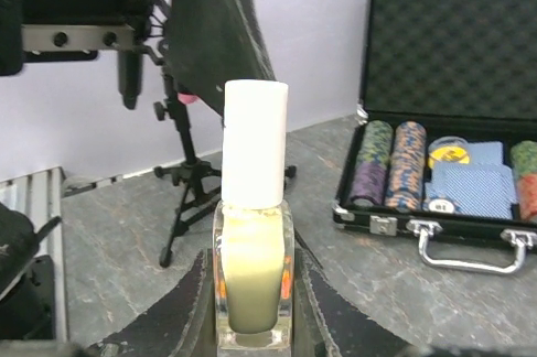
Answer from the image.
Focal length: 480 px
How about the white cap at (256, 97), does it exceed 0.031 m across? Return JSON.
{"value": false}

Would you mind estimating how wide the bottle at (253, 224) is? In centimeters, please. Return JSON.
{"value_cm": 2.0}

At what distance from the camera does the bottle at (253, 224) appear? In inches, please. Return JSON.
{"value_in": 4.7}

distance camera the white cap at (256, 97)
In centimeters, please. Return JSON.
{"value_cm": 11.3}

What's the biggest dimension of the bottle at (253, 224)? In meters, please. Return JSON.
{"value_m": 0.067}

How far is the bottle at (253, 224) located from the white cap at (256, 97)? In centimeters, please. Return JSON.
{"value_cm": 3.1}

